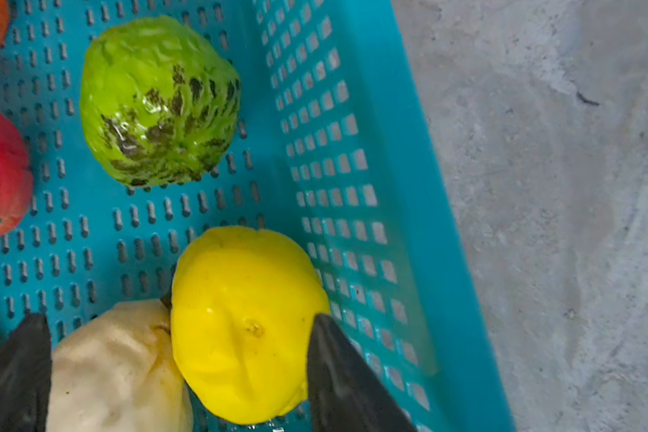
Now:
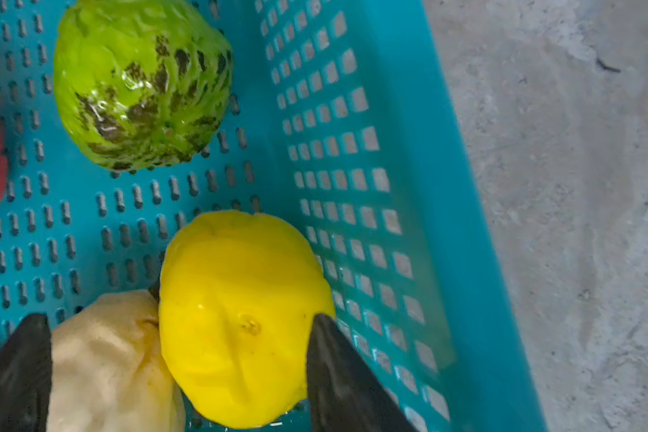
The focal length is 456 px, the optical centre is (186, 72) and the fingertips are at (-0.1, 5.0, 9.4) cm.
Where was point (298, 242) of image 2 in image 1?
[299, 255]
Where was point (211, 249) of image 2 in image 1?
[219, 258]
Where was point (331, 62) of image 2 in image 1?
[327, 92]
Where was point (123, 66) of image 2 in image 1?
[143, 91]
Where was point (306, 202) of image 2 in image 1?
[307, 220]
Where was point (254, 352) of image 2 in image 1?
[258, 353]
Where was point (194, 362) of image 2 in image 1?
[203, 361]
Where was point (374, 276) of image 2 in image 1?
[366, 284]
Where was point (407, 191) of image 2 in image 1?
[391, 205]
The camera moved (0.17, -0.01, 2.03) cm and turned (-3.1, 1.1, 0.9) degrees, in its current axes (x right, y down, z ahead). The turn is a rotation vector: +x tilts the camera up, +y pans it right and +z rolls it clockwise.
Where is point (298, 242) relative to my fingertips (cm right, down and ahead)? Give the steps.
Match in image 1: (299, 255)
Lens distortion: small, but non-square pixels can throw off triangulation
Depth by eye ≈ 16.8 cm
Right of the camera ≈ 4.1 cm
Down from the camera ≈ 5.8 cm
Offset = (right, down, depth) - fingertips = (4.1, 5.8, 16.8) - (-0.1, 5.0, 9.4) = (4.2, 0.8, 7.4) cm
If I closed now, would that point be between the fingertips? no
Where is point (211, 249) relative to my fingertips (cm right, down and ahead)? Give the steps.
Match in image 1: (219, 258)
Lens distortion: small
Without the rotation = (219, 258) rotated by (3.1, -1.1, -0.9) degrees = (212, 229)
Parallax in y = 229 - 249 = -20 px
Pixels from centre = 229 - 72 = 157 px
Depth = (focal length × move down - pixels from centre × move ahead) / parallax = (456 × (-0.01) - 157 × 2.03) / (-20) = (-4.56 - 318.71) / (-20) = -323.27 / (-20) = 16.2 cm
Right of the camera ≈ 0.9 cm
Down from the camera ≈ 5.8 cm
Offset = (right, down, depth) - fingertips = (0.9, 5.8, 16.2) - (-0.1, 5.0, 9.4) = (1.0, 0.8, 6.8) cm
If I closed now, would that point be between the fingertips? no
